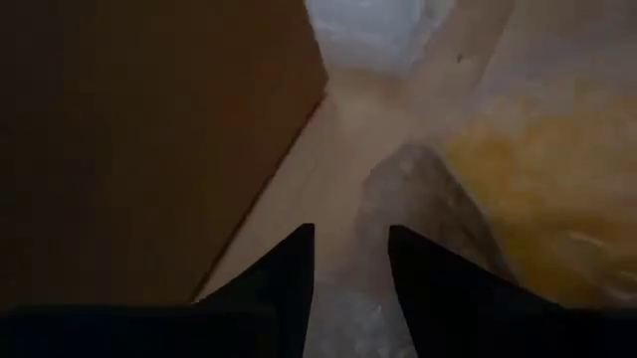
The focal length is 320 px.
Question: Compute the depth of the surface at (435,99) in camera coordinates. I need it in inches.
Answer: roughly 7.3 inches

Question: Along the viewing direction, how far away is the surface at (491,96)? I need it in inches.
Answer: roughly 6.9 inches

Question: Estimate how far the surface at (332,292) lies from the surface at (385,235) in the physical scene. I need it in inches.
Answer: roughly 1.5 inches

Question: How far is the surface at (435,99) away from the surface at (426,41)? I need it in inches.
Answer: roughly 2.0 inches

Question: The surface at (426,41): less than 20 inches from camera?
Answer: yes

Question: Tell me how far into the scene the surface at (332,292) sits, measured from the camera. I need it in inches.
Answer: roughly 5.7 inches

